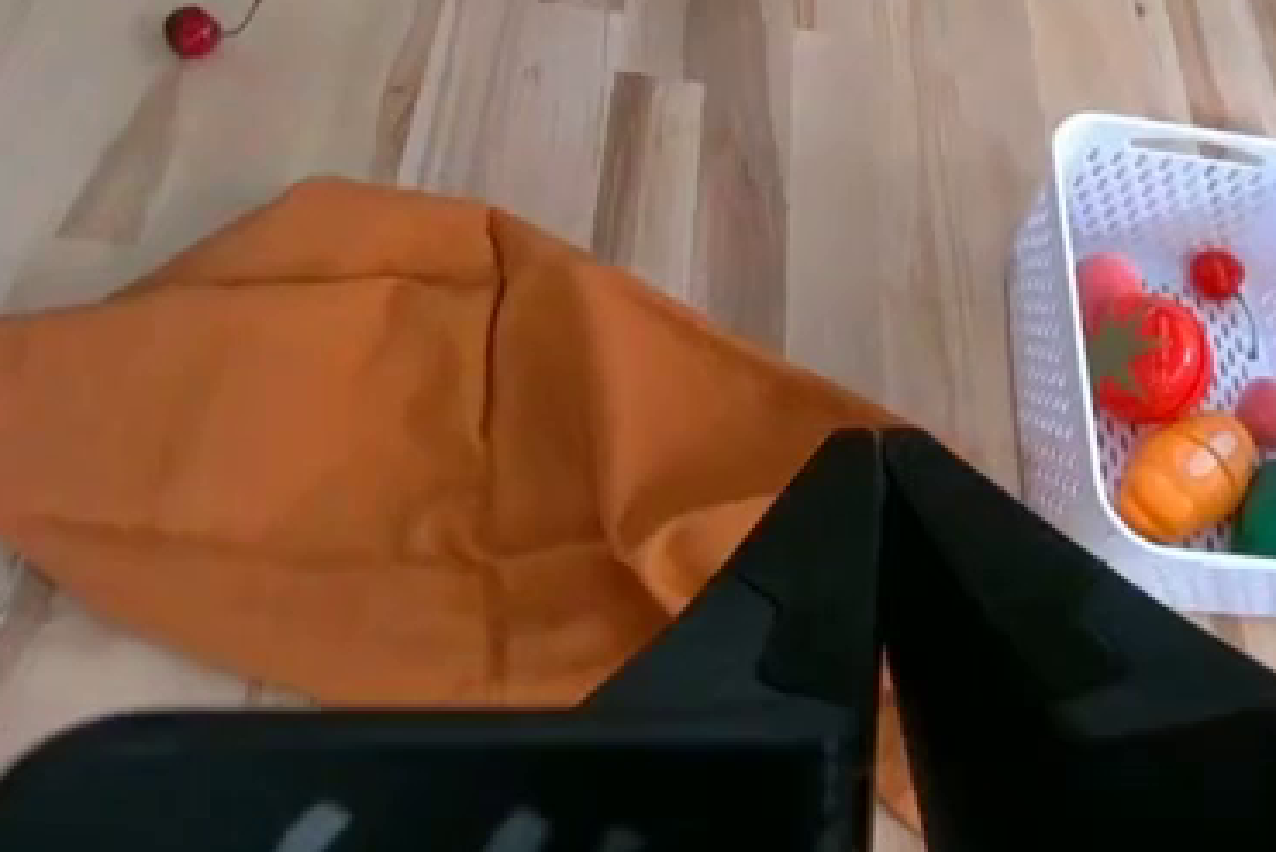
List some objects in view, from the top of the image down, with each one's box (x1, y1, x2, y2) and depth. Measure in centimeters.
1. red cherry: [1190, 248, 1245, 300]; 52.5 cm
2. red tomato: [1086, 293, 1214, 424]; 45.8 cm
3. orange pumpkin: [1117, 414, 1259, 542]; 44.4 cm

